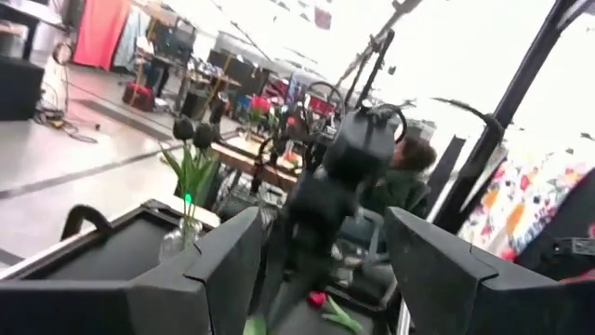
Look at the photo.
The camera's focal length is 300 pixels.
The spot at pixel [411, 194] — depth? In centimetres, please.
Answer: approximately 218.2 centimetres
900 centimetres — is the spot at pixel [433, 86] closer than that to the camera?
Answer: yes
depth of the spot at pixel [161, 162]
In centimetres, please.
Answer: approximately 350.1 centimetres
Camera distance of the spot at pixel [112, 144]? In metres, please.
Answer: approximately 3.354 metres
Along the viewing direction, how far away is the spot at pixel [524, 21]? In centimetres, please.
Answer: approximately 305.7 centimetres
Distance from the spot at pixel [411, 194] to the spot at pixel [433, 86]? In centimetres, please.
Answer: approximately 340.9 centimetres
